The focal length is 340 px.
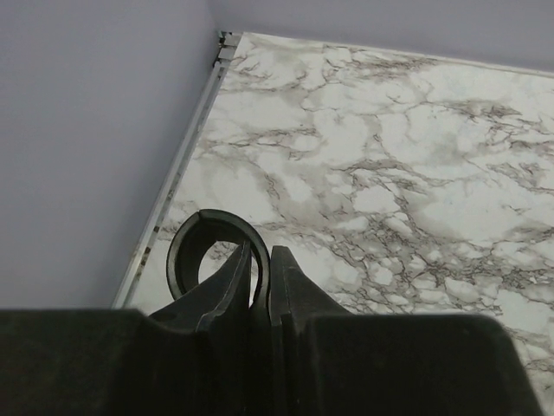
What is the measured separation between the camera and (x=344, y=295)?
1.326 feet

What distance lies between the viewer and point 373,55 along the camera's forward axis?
52.5cm

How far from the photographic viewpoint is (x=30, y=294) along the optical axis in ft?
1.09

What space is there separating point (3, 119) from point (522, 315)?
0.55 meters

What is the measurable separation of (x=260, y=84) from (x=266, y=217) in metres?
0.22

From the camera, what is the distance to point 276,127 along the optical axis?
0.49 metres

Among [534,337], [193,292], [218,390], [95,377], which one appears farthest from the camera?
[534,337]

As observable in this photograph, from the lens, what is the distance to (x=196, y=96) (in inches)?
21.58

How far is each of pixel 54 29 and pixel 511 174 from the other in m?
0.54

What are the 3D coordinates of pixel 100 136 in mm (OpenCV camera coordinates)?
(-201, -85, 379)

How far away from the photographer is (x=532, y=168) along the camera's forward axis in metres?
0.44

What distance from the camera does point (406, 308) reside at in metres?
0.39

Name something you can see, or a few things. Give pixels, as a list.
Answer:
- empty black ring clip (179, 261)

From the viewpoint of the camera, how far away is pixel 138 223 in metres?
0.47

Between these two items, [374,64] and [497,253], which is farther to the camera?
[374,64]

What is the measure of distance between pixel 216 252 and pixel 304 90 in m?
0.28

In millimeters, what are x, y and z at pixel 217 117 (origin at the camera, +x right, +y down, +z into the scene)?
(-93, -142, 510)

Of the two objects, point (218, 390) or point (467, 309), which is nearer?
point (218, 390)
